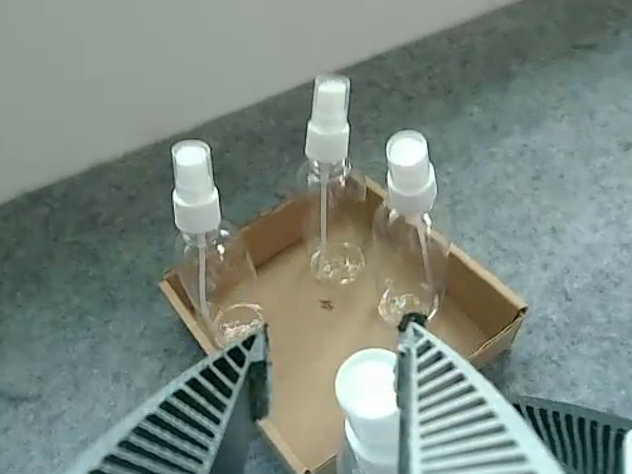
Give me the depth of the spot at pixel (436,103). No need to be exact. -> I'd say 19 in.
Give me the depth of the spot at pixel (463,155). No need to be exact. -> I'd say 18 in.
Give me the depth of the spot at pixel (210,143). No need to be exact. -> I'd say 19 in.
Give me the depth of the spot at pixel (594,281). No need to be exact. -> I'd say 14 in.
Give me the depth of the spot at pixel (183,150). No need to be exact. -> I'd say 10 in.
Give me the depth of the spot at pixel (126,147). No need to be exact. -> I'd say 19 in.
